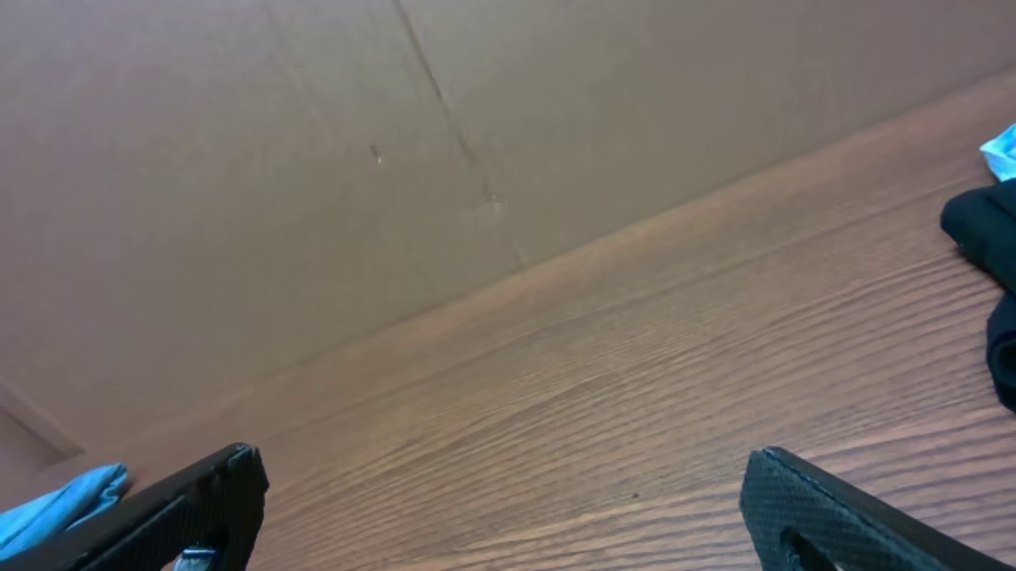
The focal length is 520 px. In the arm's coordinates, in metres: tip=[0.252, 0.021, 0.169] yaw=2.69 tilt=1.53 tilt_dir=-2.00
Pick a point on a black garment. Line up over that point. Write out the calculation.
Black garment: at (978, 214)
Where the gripper would land: below the picture
Offset right in the picture ≈ 0.249 m
Offset up in the picture ≈ 0.236 m
Picture right, in the arm's axes = (cos(yaw), sin(yaw)) = (cos(2.69), sin(2.69)) = (-0.900, 0.436)
Picture up, in the arm's axes = (-sin(yaw), cos(yaw)) = (-0.436, -0.900)
Move = offset right × picture right + offset up × picture up = 0.249 × (-0.900, 0.436) + 0.236 × (-0.436, -0.900) = (-0.327, -0.104) m
Goal = tip + move = (0.252, 0.021) + (-0.327, -0.104) = (-0.075, -0.083) m
Length of the move = √((-0.327)² + (-0.104)²) = 0.343 m
Lined up already (within 0.02 m)? 0.343 ≥ 0.02, so no
